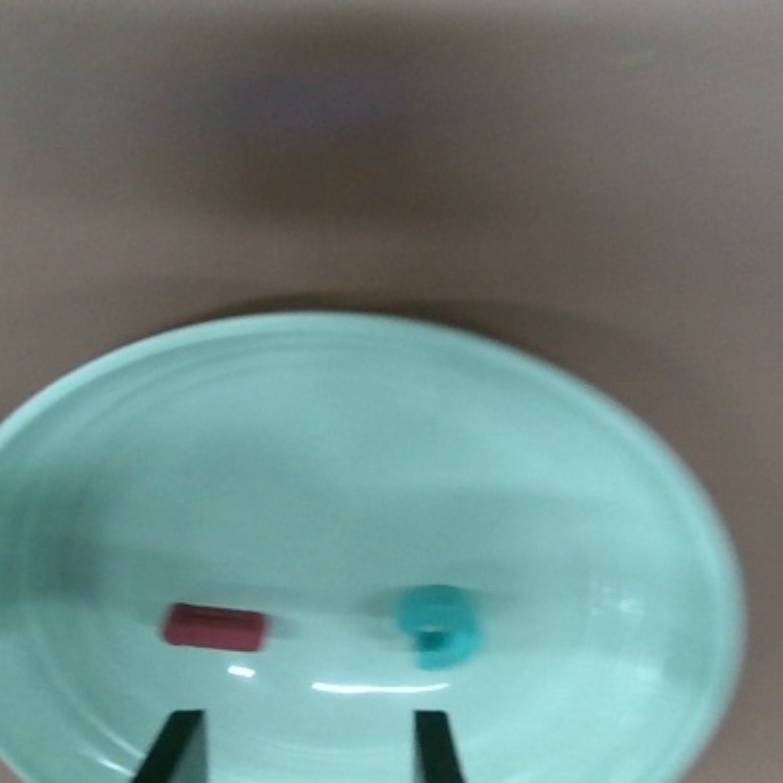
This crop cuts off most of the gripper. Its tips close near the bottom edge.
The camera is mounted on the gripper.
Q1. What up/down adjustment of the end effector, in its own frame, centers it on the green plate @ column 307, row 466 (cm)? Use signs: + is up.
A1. +6.0

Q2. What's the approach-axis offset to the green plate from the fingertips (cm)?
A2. 2.3

